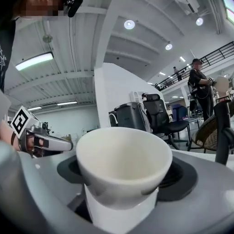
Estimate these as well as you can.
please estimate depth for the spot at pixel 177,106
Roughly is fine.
About 3 ft
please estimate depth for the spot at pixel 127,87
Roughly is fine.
About 10 ft
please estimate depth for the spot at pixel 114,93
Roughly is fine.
About 9 ft
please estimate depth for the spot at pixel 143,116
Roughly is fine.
About 5 ft
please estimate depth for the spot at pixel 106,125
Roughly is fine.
About 5 ft
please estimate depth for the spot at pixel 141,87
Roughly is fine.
About 11 ft
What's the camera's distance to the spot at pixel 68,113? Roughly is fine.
About 14 ft
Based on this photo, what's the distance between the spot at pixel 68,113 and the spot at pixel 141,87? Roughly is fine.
About 16 ft
